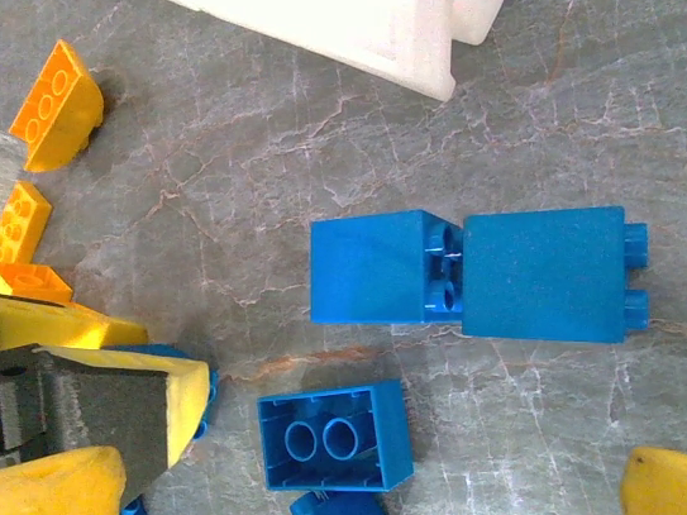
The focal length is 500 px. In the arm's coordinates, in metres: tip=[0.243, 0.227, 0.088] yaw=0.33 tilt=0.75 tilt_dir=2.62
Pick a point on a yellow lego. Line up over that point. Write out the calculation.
Yellow lego: at (56, 119)
Going straight down, the gripper lands at: (494, 414)
Offset right in the picture ≈ -0.212 m
Offset up in the picture ≈ 0.132 m
Picture right, in the arm's axes = (cos(yaw), sin(yaw)) = (cos(0.33), sin(0.33)) = (0.946, 0.324)
Picture up, in the arm's axes = (-sin(yaw), cos(yaw)) = (-0.324, 0.946)
Move = offset right × picture right + offset up × picture up = -0.212 × (0.946, 0.324) + 0.132 × (-0.324, 0.946) = (-0.243, 0.056) m
Target = tip + move = (0.243, 0.227) + (-0.243, 0.056) = (0.000, 0.283) m
Length of the move = √((-0.243)² + 0.056²) = 0.249 m
Lined up before the move (within 0.02 m)? 0.249 ≥ 0.02, so no
